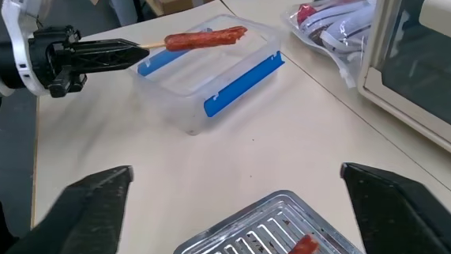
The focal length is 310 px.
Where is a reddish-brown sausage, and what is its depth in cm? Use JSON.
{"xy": [186, 41], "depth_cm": 33.8}
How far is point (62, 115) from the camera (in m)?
0.41
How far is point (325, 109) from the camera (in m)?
0.38
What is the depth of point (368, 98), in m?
0.36
